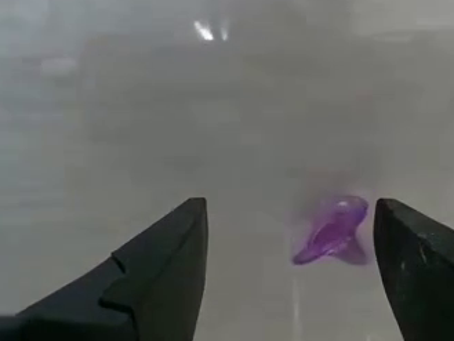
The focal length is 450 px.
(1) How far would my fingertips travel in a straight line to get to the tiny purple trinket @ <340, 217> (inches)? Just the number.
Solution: 0.6
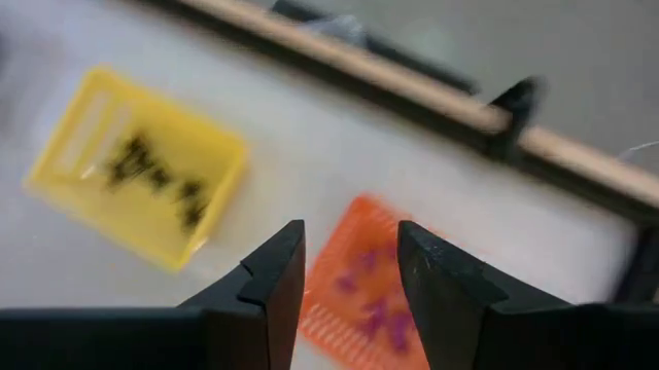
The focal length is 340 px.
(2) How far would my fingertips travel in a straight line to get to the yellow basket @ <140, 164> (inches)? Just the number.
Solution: 11.1
